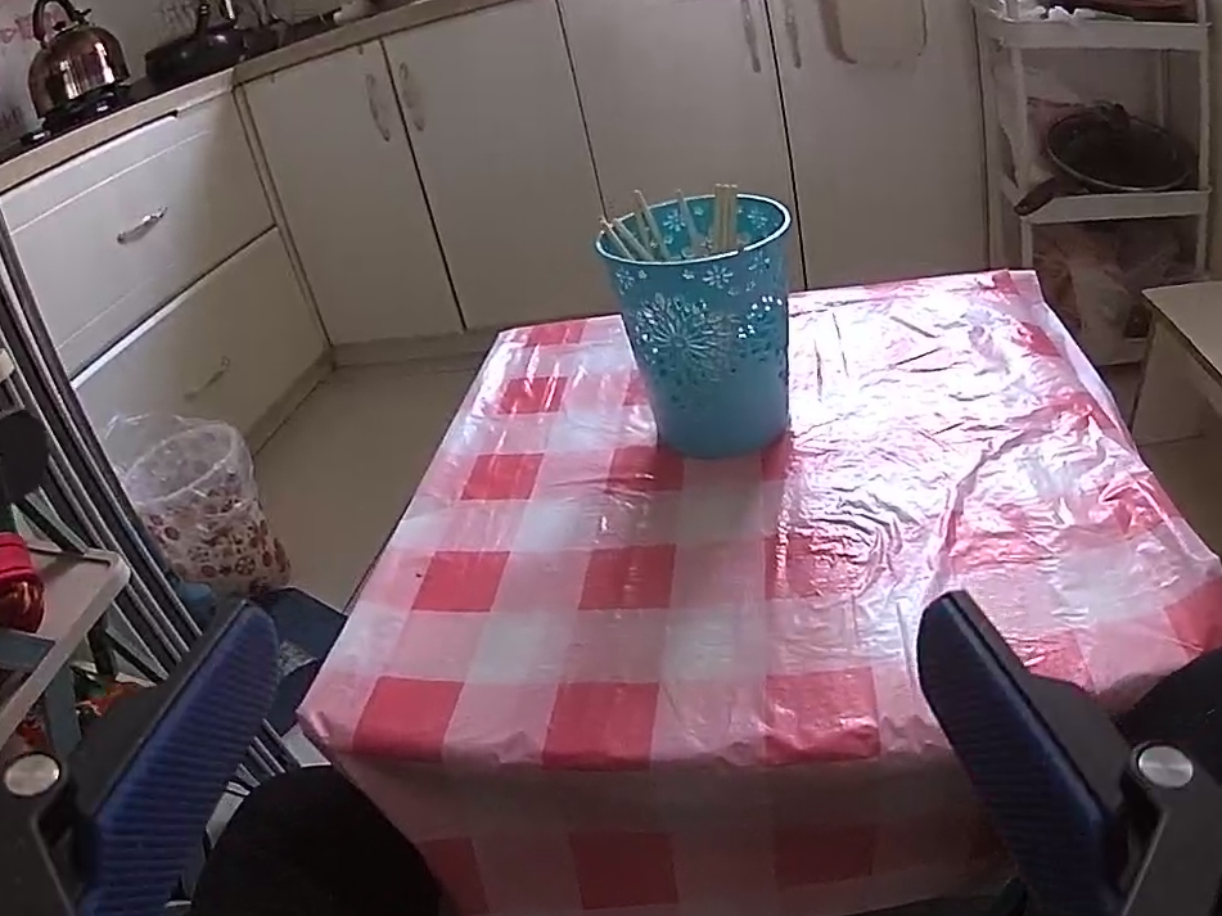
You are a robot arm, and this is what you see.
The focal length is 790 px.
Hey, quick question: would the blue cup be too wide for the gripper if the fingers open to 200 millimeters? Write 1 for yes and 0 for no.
0
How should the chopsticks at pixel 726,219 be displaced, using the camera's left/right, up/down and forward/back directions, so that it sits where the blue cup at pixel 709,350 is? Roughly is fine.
left 22 millimeters / down 99 millimeters / back 59 millimeters
